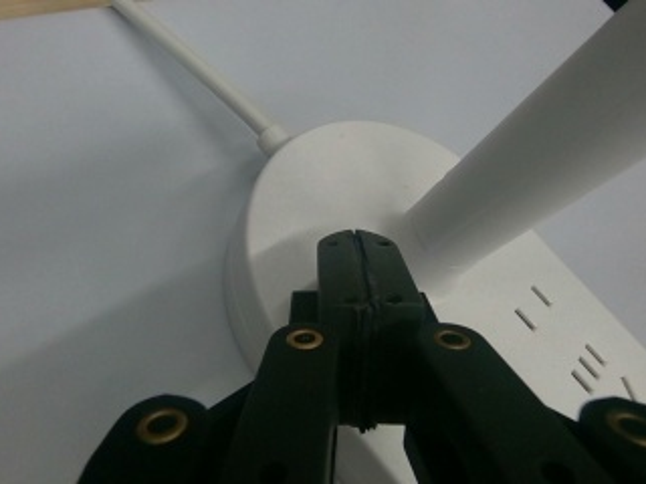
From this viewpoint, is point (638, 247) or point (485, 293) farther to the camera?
point (638, 247)

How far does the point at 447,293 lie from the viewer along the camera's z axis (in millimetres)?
112

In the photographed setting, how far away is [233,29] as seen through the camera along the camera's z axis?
0.619 ft

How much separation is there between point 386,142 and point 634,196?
207mm

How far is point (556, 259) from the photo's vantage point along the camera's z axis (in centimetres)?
15.2

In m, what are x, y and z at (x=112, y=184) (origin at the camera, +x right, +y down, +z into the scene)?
(-0.065, -0.018, 0.133)

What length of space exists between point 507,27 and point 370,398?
11.98 inches

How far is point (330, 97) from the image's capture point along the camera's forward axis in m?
0.19

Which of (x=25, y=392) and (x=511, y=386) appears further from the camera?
(x=25, y=392)

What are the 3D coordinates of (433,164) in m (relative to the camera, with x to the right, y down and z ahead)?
(0.036, -0.025, 0.144)

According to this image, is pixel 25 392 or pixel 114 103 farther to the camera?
pixel 114 103

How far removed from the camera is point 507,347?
11.6cm

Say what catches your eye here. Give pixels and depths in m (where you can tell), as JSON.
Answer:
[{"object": "white cord", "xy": [202, 71]}, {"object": "white lamp post", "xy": [570, 130], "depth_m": 0.077}]

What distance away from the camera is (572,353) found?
0.13 metres

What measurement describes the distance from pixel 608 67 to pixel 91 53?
15.6 centimetres

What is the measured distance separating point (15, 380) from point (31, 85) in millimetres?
92

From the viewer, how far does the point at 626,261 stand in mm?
229

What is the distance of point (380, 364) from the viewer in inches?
3.02
